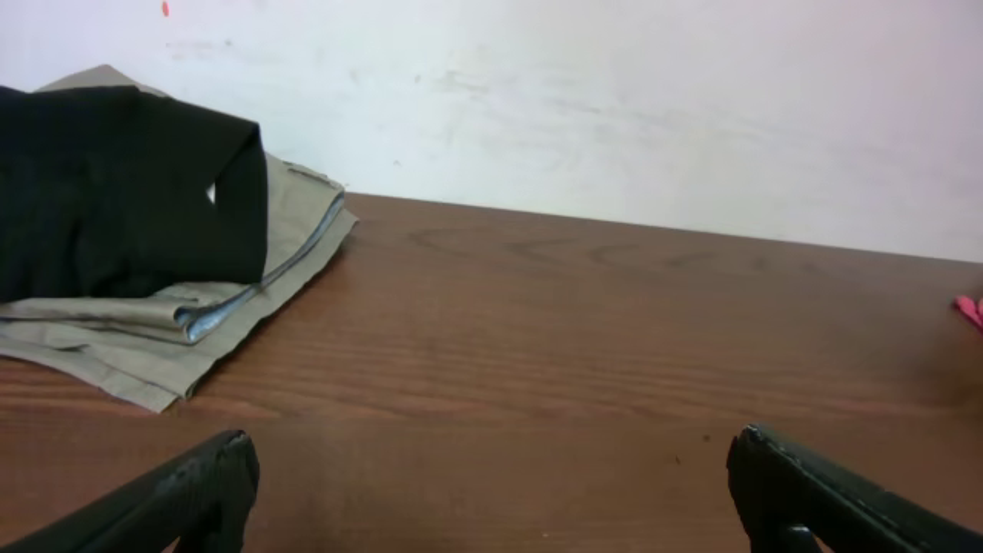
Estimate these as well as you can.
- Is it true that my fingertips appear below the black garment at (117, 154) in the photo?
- Yep
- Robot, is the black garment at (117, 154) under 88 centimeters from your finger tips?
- Yep
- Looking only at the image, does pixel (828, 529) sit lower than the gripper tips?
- Yep
